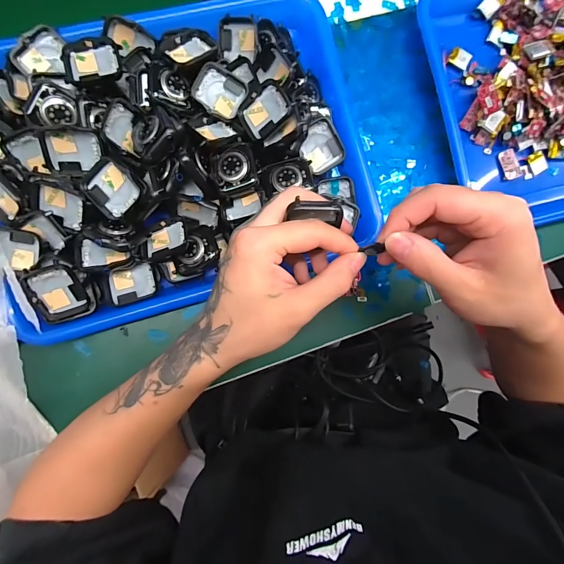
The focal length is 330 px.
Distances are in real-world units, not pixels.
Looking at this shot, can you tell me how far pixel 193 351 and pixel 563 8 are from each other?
0.482 metres

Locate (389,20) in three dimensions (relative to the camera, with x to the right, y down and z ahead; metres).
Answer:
(0.110, -0.267, 0.333)

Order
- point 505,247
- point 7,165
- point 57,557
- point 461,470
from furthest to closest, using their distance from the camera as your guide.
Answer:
point 461,470, point 7,165, point 57,557, point 505,247

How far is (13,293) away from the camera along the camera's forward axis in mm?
256

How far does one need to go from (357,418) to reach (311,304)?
10.08 inches

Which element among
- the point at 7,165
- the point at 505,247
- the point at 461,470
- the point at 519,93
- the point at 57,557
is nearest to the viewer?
the point at 505,247

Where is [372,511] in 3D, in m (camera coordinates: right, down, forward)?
(0.074, 0.187, 0.267)

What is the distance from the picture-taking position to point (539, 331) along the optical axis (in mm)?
218

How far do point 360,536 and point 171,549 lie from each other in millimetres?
151

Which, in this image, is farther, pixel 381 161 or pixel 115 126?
pixel 381 161

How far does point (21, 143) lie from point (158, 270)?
0.471 feet

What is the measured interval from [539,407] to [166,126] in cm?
42.0

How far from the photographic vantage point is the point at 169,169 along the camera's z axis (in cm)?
27.1

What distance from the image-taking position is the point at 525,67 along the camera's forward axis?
0.325m

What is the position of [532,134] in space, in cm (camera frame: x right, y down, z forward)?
(25.0, -14.8, 32.6)

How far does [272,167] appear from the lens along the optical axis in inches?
11.15

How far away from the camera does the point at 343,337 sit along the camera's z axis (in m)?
0.324

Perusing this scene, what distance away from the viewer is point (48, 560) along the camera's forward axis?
0.224m

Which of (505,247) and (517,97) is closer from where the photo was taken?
(505,247)

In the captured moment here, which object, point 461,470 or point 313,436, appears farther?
point 313,436

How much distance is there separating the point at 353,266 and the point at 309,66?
0.736ft

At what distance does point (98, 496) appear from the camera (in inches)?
9.73

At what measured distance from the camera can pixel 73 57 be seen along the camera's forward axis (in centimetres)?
26.6
